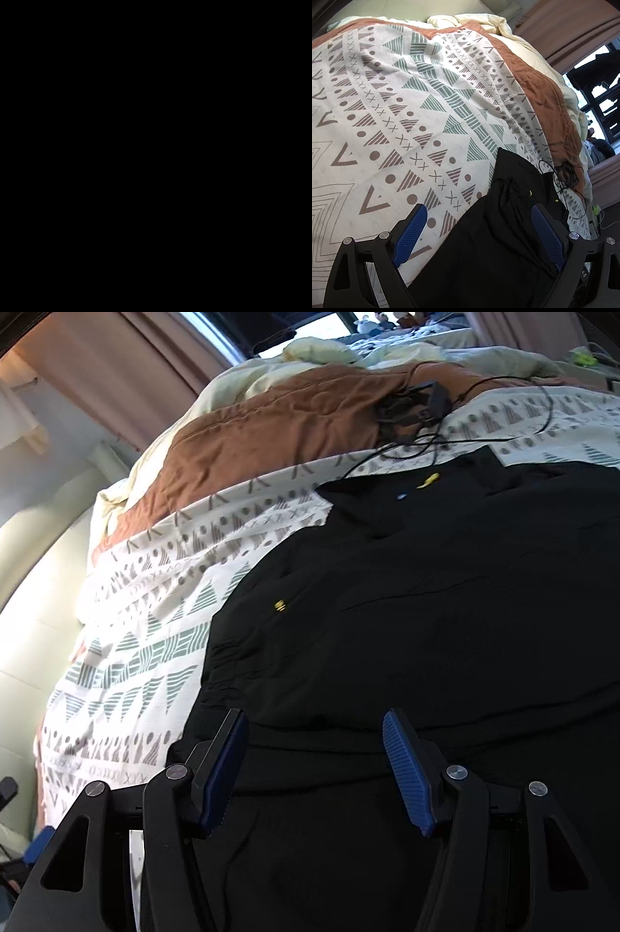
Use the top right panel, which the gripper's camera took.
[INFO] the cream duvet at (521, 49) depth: 0.634 m
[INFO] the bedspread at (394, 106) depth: 0.269 m
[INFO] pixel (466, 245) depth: 0.196 m
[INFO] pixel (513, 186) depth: 0.337 m
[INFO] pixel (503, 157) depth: 0.406 m
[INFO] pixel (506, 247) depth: 0.239 m
